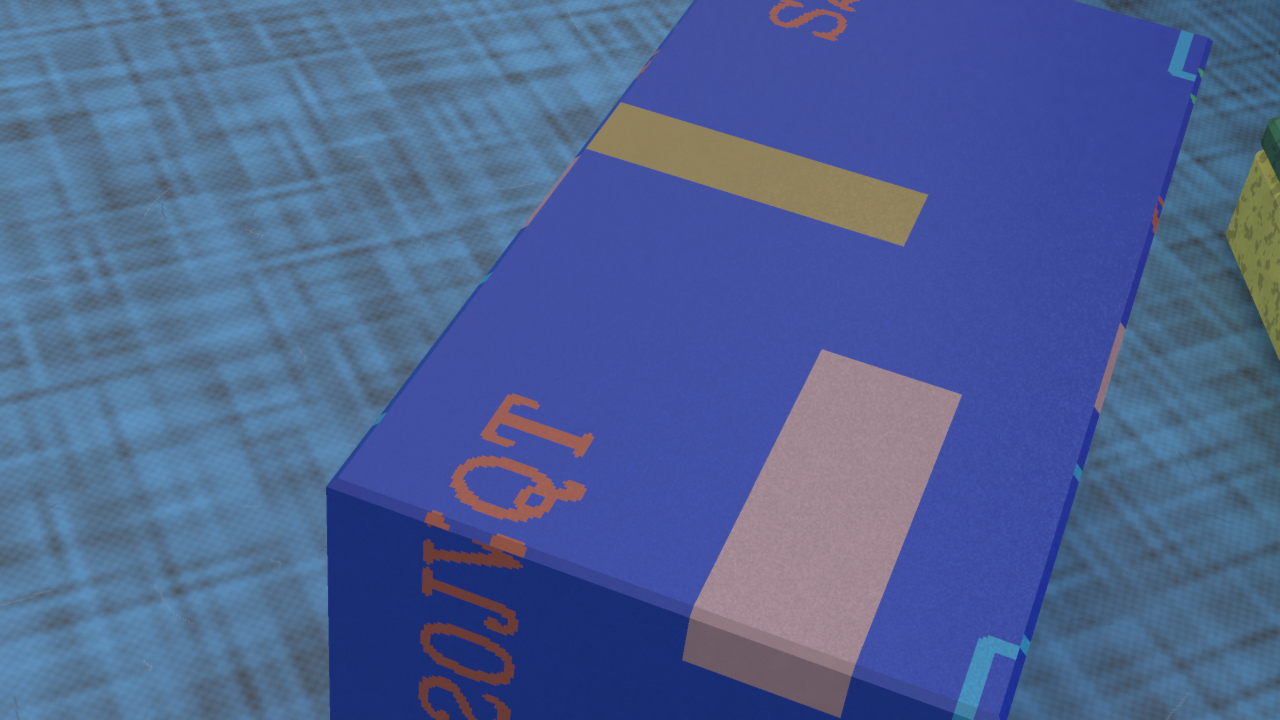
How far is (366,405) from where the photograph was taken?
11.62 inches

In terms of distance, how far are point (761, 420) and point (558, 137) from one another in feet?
0.567

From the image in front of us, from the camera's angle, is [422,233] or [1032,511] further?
[422,233]

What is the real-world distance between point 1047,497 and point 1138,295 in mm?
159

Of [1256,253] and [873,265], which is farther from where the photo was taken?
[1256,253]

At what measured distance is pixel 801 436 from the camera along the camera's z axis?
19.0 cm

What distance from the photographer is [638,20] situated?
1.277 feet

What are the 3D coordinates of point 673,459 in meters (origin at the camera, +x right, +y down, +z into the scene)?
(0.003, 0.010, 0.186)

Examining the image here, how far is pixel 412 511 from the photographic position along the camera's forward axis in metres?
0.177

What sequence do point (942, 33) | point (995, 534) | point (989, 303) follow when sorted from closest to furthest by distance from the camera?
point (995, 534)
point (989, 303)
point (942, 33)

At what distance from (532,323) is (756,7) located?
7.4cm

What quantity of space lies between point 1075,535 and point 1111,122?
76 mm

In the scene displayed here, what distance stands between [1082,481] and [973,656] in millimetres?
134

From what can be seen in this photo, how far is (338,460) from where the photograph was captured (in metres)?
0.285

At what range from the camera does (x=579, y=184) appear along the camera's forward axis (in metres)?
0.218

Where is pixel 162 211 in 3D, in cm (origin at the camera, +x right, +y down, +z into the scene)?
(-8.3, -2.6, 32.6)

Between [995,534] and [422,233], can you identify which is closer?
[995,534]

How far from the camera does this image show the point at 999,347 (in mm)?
203

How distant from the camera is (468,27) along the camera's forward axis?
1.249 feet

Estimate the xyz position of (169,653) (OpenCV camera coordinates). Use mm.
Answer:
(-63, 40, 255)

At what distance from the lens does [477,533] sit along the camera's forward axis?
17.6cm

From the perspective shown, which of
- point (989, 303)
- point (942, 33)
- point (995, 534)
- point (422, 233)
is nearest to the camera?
point (995, 534)
